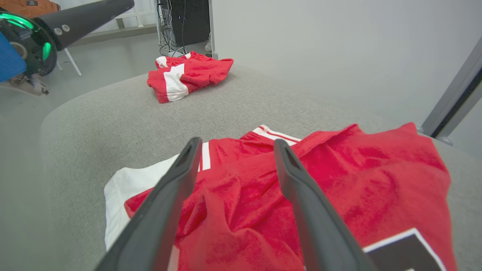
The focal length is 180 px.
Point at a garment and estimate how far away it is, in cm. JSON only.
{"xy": [173, 77], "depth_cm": 34.1}
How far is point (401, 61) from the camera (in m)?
0.48
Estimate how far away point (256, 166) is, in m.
0.18
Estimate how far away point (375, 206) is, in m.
0.14
